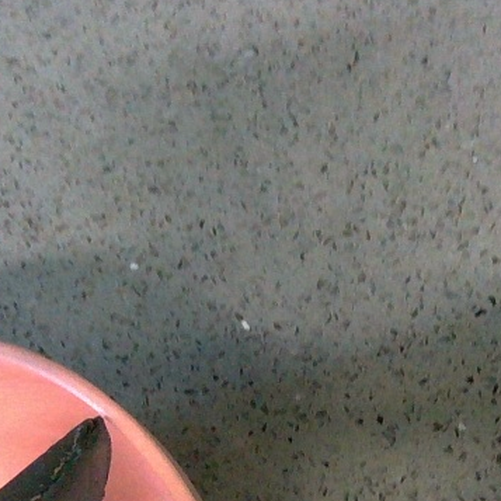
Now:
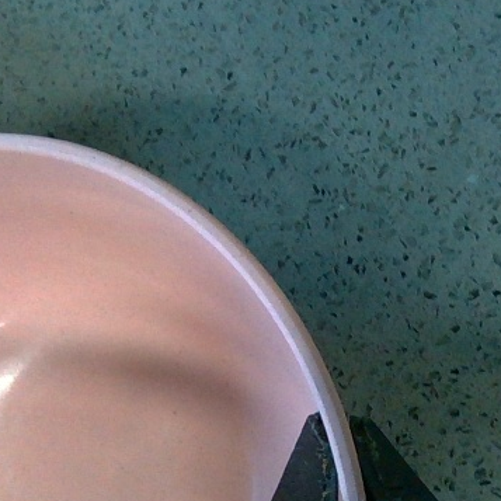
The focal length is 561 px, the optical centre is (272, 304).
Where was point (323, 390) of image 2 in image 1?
moved
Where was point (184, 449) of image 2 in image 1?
out of view
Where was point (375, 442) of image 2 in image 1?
on the gripper
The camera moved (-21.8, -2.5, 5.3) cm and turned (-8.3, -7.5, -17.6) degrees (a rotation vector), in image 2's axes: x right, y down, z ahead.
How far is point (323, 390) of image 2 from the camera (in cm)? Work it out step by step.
In image 1: it moved, so can't triangulate
Estimated depth ≈ 8.2 cm
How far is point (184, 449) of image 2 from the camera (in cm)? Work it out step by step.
In image 1: out of view, so can't triangulate
Estimated depth ≈ 13.1 cm
